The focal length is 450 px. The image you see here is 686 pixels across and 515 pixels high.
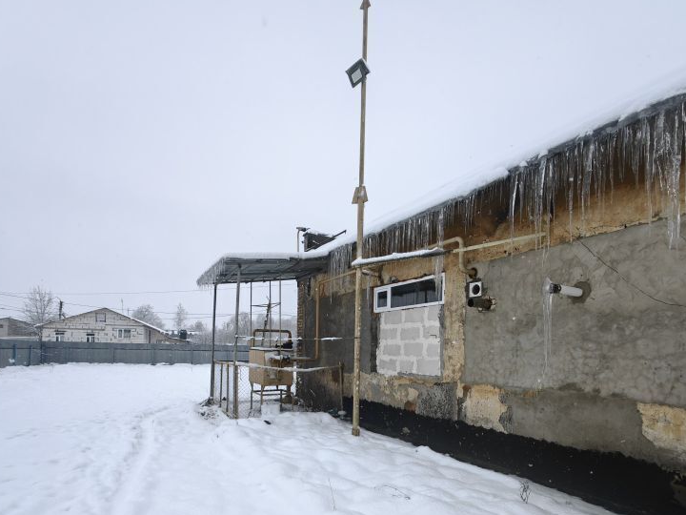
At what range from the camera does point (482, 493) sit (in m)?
3.99

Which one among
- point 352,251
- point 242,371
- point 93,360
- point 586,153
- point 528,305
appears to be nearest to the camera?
point 586,153

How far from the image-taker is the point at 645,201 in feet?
11.9

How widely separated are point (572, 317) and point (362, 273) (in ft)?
12.3

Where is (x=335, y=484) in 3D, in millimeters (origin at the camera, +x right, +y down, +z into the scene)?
(-67, 2145, 4253)

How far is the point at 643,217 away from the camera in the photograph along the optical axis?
3642 mm

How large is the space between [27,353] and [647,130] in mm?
28734

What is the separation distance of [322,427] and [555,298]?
437cm

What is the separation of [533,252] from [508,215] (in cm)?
54

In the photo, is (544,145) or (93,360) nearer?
(544,145)

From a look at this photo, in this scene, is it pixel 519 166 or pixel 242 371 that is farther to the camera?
pixel 242 371

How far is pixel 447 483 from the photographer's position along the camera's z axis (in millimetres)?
4280

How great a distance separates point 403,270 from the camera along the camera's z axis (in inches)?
264

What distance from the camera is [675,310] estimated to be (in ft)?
10.9

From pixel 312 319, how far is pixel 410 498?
6.22m

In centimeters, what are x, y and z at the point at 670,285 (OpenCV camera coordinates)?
(247, 21, 337)

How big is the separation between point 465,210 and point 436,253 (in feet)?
2.09

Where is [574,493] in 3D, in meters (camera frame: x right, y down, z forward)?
(2.05, 2.09, 3.99)

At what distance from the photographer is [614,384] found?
146 inches

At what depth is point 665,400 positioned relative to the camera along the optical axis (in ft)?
10.9

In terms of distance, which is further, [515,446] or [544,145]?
[515,446]

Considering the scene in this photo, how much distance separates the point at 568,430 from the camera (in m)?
4.06

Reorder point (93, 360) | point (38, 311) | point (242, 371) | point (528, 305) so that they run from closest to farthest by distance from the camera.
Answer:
point (528, 305) → point (242, 371) → point (93, 360) → point (38, 311)
